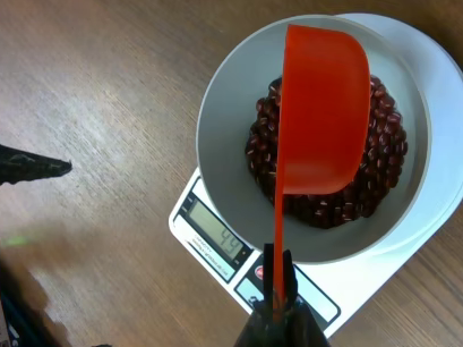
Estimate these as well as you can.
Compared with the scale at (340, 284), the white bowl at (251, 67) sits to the left in the photo.
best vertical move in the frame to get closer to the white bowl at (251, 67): up
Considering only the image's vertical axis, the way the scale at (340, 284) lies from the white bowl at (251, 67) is down.
